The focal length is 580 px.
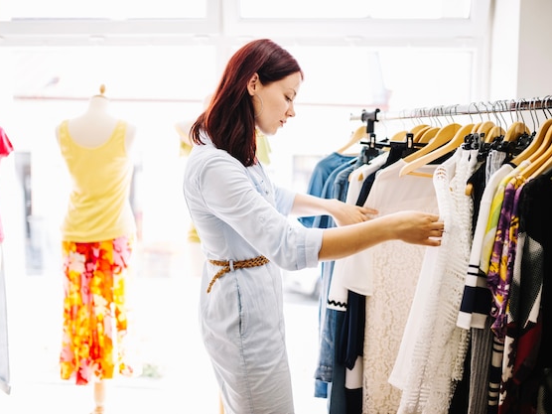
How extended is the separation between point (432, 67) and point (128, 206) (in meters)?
1.68

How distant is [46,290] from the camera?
322cm

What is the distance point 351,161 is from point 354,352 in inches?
26.2

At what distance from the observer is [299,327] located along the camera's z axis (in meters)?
3.12

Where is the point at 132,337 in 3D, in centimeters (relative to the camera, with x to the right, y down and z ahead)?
(-68, 62, 272)

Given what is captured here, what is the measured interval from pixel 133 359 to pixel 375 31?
6.50ft

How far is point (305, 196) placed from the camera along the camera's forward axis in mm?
1872

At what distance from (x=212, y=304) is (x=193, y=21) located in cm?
181

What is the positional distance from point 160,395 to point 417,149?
210cm

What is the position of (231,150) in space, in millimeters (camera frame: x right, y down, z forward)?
(-117, -150, 1522)

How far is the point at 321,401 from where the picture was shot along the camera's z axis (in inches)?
119

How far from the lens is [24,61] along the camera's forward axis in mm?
3141

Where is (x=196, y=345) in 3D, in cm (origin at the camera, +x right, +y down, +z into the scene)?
(-43, 74, 309)

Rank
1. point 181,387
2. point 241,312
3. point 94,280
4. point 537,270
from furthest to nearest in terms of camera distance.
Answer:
point 181,387
point 94,280
point 241,312
point 537,270

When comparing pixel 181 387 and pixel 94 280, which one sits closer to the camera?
pixel 94 280

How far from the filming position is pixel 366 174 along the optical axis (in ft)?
5.80

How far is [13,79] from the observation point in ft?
10.4

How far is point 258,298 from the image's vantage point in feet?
5.11

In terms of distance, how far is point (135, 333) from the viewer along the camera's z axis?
273 cm

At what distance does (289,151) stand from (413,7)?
950 millimetres

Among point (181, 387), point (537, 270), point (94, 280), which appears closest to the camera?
point (537, 270)

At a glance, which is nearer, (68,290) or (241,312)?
(241,312)

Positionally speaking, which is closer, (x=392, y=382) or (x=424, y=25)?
(x=392, y=382)
